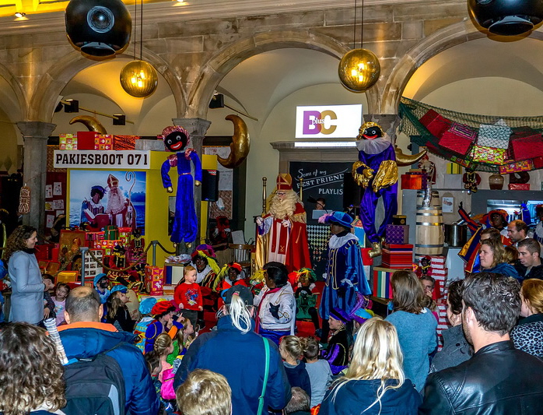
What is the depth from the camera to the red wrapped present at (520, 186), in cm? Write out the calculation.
Edges: (508, 186), (530, 186)
Actual size parallel to the image plane: about 40.9 cm
Size in pixels = 530 - 508 = 22 px
Focal length: about 590 px
Depth = focal length * actual size / size in pixels = 590 * 40.9 / 22 = 1096.9 cm
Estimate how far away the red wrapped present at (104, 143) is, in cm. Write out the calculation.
Edges: (94, 142), (113, 142)
Actual size parallel to the image plane: about 32.7 cm
Size in pixels = 113 - 94 = 19 px
Depth = focal length * actual size / size in pixels = 590 * 32.7 / 19 = 1015.4 cm
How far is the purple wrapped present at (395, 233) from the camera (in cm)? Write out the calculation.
Edges: (385, 234), (408, 234)
Actual size parallel to the image plane: about 31.8 cm
Size in pixels = 408 - 385 = 23 px
Depth = focal length * actual size / size in pixels = 590 * 31.8 / 23 = 815.7 cm
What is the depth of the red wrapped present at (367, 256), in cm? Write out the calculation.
Edges: (365, 247), (368, 265)
Actual size parallel to the image plane: about 24.4 cm
Size in pixels = sqrt((368 - 365)^2 + (265 - 247)^2) = 18 px
Depth = focal length * actual size / size in pixels = 590 * 24.4 / 18 = 799.8 cm
